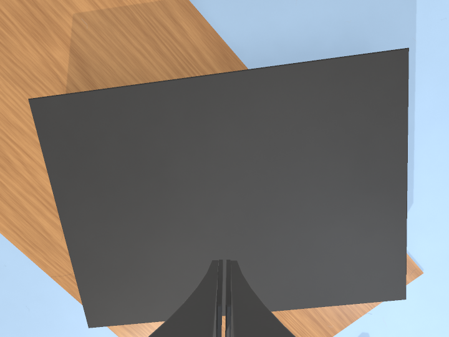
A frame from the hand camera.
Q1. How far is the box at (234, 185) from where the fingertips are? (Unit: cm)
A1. 9 centimeters.

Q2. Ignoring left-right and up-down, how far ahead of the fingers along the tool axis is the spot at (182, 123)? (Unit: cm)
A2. 9 centimeters.

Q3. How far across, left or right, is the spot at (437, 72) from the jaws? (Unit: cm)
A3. Right by 16 centimeters.

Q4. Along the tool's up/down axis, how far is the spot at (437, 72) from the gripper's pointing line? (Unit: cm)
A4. Up by 8 centimeters.

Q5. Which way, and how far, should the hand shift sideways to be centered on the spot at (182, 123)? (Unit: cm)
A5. Left by 3 centimeters.

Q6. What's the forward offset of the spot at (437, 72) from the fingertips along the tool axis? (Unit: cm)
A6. 13 centimeters.

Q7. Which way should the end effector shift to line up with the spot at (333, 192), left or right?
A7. Right.

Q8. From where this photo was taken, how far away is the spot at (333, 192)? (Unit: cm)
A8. 19 centimeters.

